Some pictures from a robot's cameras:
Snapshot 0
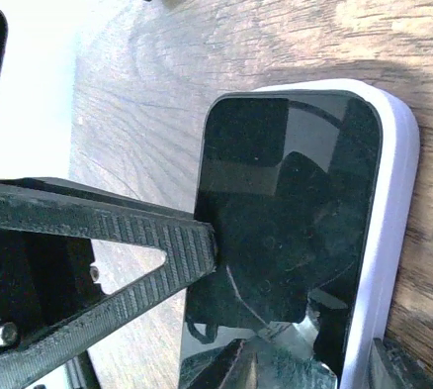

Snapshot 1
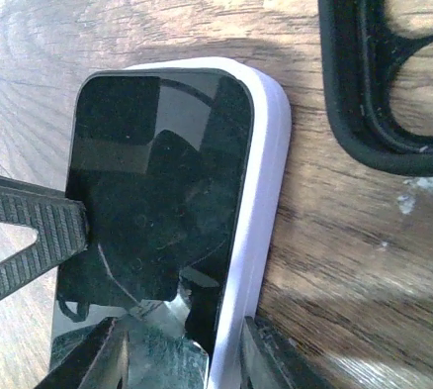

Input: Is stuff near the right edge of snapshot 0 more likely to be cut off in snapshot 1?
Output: no
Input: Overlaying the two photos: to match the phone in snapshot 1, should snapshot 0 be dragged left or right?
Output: left
